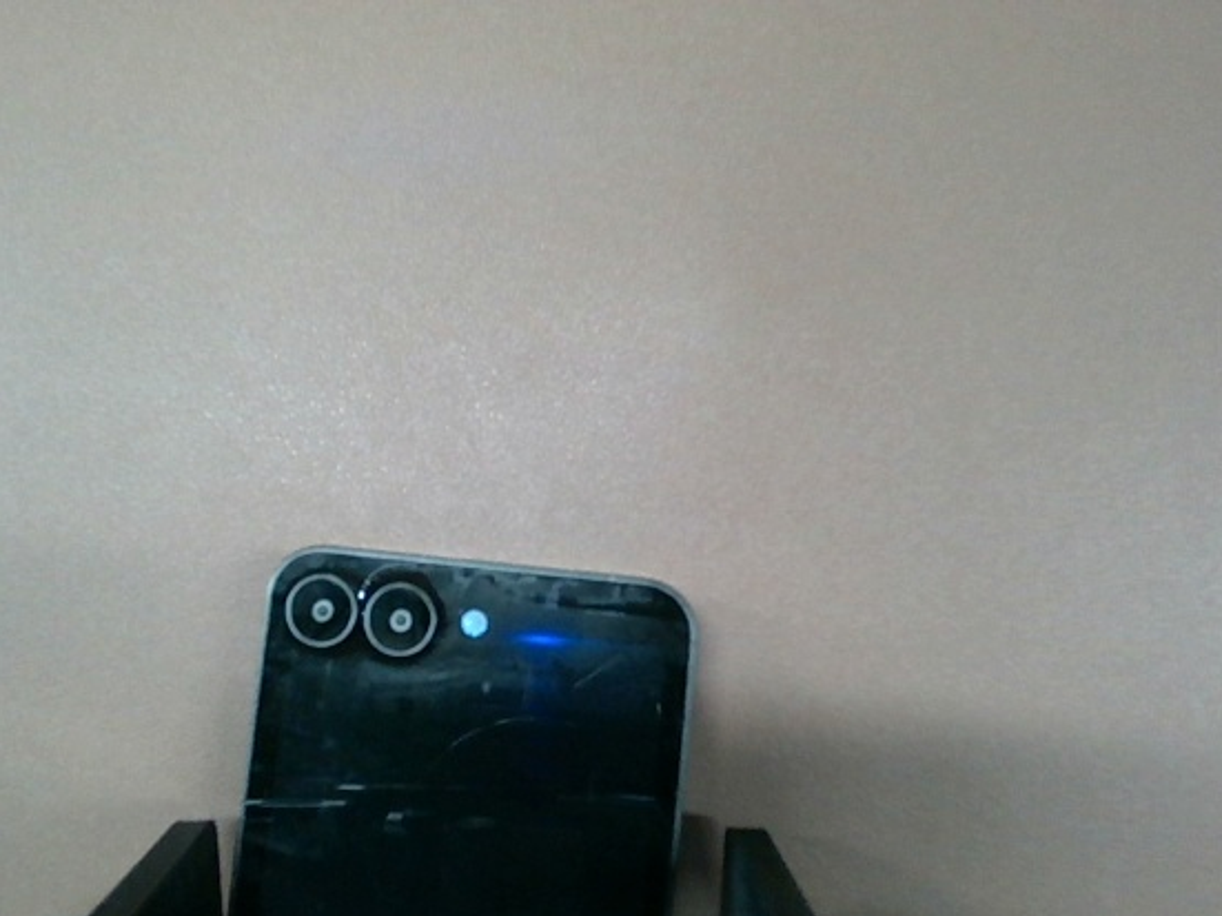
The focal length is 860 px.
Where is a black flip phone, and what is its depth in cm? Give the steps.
Position in the image: (457, 832)
Opposite edges: (247, 792), (675, 836)
Size in pixels = sqrt((675 - 247)^2 + (836 - 792)^2) = 430 px
True size ≈ 7.3 cm
Distance = focal length * true size / size in pixels = 860 * 7.3 / 430 = 14.6 cm
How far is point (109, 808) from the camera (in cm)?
15.8
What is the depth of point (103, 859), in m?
0.157
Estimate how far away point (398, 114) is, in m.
0.165
